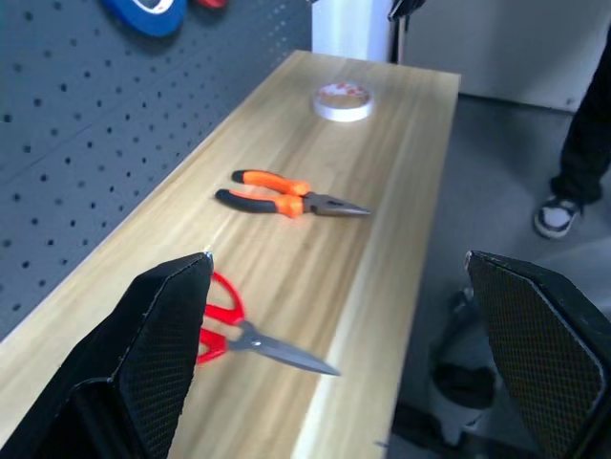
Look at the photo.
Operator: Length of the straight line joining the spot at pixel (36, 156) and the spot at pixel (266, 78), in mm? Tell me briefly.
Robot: Close to 388 millimeters.
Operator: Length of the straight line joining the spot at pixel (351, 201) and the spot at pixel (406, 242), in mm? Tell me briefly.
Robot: Close to 73 millimeters.
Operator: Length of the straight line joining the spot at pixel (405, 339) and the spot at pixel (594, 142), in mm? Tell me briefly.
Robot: Close to 1135 millimeters.
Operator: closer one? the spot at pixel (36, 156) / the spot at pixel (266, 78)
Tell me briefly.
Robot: It looks like the spot at pixel (36, 156) is nearer.
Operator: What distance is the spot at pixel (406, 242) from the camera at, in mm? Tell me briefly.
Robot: The spot at pixel (406, 242) sits about 352 millimeters away.
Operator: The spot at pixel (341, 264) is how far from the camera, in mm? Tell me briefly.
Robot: I'd estimate 334 millimeters.
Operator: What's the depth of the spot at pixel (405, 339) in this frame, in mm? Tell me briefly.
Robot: The depth is 284 millimeters.
